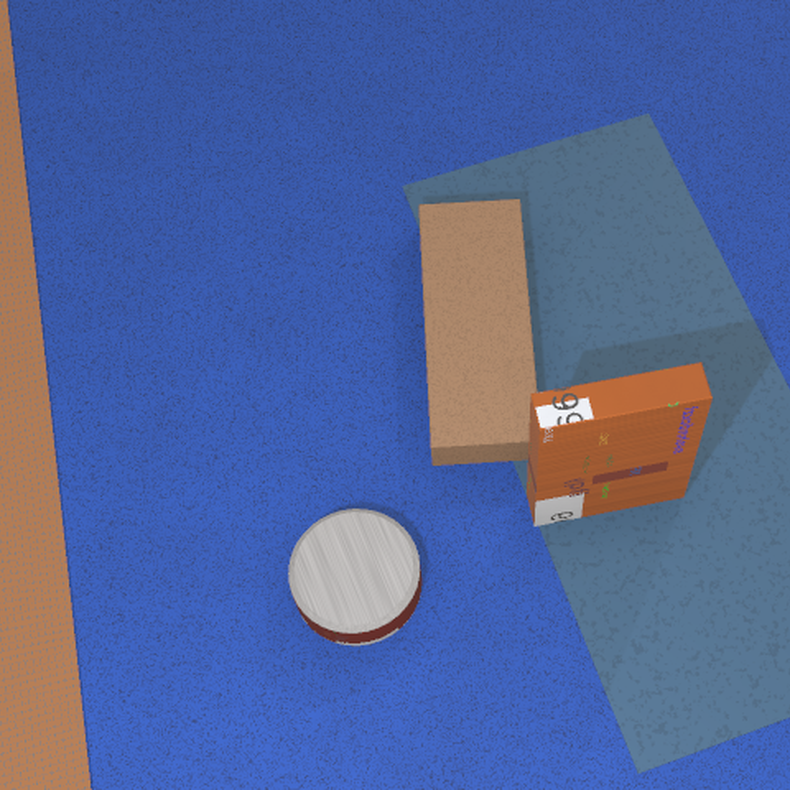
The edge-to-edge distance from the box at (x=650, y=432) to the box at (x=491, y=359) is 24 millimeters.
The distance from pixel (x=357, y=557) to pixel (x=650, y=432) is 208 millimeters.
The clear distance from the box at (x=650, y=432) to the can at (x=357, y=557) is 82 millimeters.
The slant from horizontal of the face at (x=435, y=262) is 0°.
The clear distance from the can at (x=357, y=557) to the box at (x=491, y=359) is 56 millimeters.
